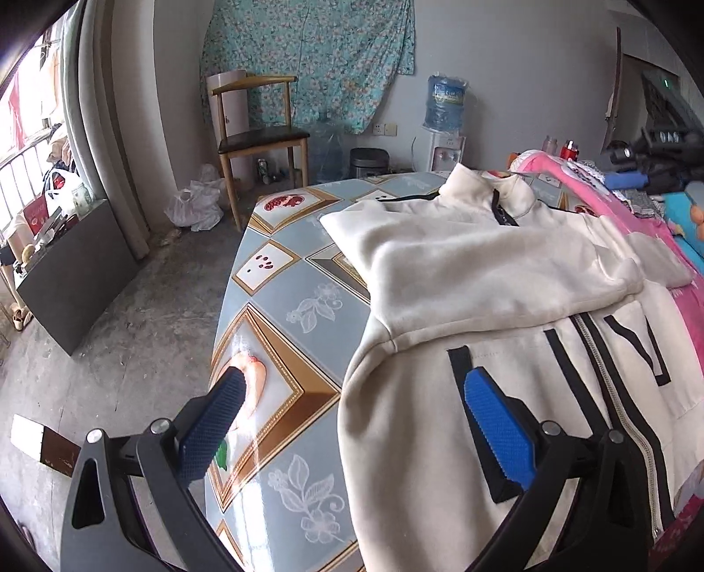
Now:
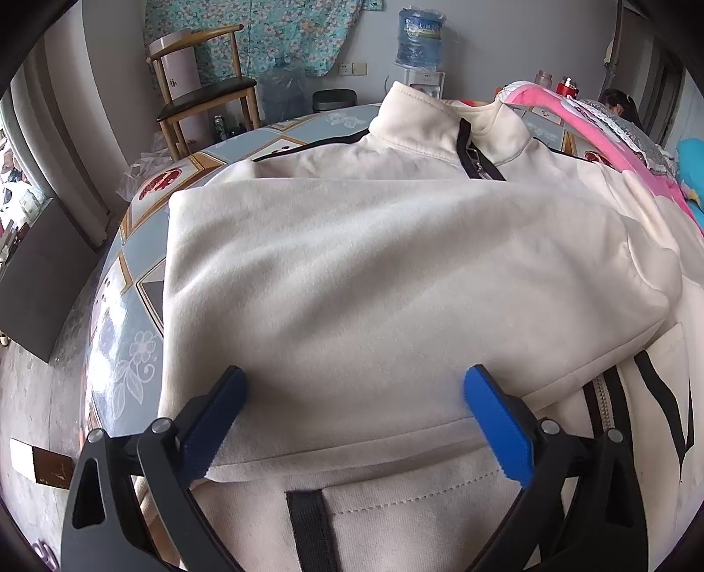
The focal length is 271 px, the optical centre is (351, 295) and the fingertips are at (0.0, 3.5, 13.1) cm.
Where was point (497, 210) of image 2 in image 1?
[518, 239]
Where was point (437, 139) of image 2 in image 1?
[480, 201]
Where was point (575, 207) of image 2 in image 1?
[562, 241]
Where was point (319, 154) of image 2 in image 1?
[414, 204]
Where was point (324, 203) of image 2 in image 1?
[431, 229]
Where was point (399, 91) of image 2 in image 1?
[460, 169]
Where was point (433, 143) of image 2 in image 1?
[478, 204]
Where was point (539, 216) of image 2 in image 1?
[541, 244]
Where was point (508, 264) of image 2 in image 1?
[524, 266]
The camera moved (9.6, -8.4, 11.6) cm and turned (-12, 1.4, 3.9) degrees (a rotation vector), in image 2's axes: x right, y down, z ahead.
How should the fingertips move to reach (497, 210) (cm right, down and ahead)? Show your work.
In image 1: (518, 239)
Lens distortion: too large to triangulate
Depth ≈ 15.1 cm
Right of the camera ≈ 9.5 cm
Down from the camera ≈ -5.5 cm
From the fingertips = (right, down, depth) - fingertips = (9.5, -5.5, 15.1) - (0.0, 3.5, 13.1) = (9.5, -9.0, 2.0) cm
Would the fingertips close on that exact spot? no
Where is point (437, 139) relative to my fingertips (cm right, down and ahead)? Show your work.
In image 1: (480, 201)
Lens distortion: too large to triangulate
Depth ≈ 20.3 cm
Right of the camera ≈ 7.6 cm
Down from the camera ≈ -13.9 cm
From the fingertips = (right, down, depth) - fingertips = (7.6, -13.9, 20.3) - (0.0, 3.5, 13.1) = (7.6, -17.4, 7.2) cm
Would the fingertips close on that exact spot? no
